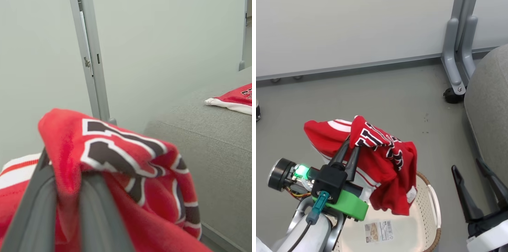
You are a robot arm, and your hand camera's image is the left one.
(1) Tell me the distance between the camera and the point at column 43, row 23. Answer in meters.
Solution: About 0.641 m
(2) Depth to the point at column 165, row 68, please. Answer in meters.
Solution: About 1.042 m
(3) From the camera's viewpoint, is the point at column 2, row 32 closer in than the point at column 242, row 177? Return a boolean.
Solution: False
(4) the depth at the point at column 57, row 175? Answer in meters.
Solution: About 0.074 m
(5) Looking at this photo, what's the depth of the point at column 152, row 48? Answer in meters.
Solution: About 0.963 m
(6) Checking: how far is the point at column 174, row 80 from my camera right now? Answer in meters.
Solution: About 1.103 m
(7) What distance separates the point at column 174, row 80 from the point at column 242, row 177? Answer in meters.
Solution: About 0.685 m
